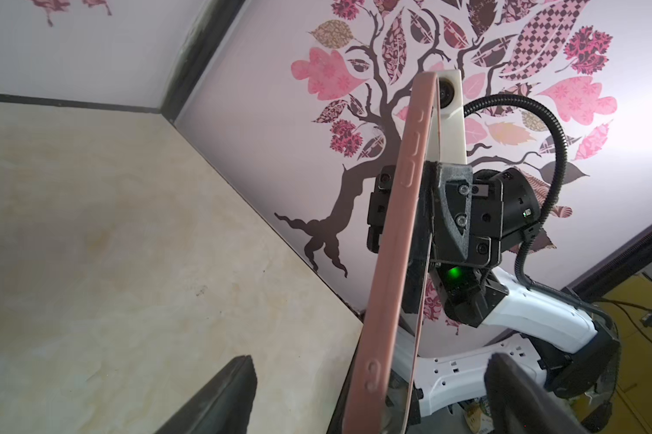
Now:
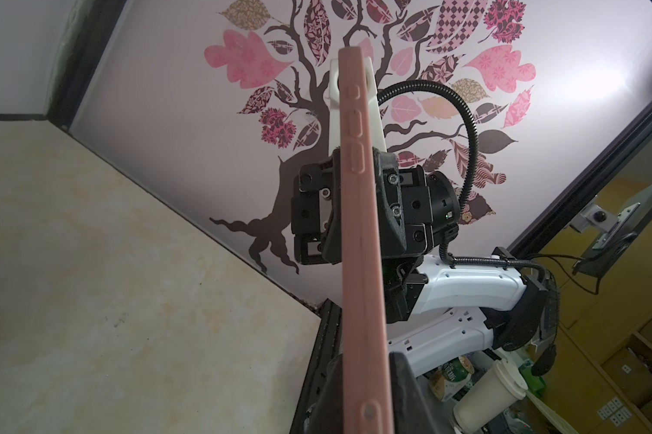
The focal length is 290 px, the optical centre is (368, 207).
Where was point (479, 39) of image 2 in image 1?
[557, 69]
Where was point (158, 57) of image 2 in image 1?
[253, 68]
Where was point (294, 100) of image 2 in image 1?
[364, 114]
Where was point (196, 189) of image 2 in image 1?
[267, 186]
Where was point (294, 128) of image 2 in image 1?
[361, 139]
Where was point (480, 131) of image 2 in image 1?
[549, 161]
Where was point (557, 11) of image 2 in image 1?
[648, 45]
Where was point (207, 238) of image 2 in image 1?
[271, 231]
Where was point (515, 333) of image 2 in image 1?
[574, 379]
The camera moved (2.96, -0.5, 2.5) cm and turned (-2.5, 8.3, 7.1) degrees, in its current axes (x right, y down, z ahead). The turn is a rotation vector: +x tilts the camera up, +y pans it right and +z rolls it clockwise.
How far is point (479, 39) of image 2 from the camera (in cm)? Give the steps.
Match in image 1: (557, 69)
Lens distortion: small, but non-square pixels can throw off triangulation
Depth by eye ~ 61.1 cm
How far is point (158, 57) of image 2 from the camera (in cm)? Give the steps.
Match in image 1: (253, 68)
Lens distortion: small, but non-square pixels can throw off triangulation
Depth by eye ~ 63.5 cm
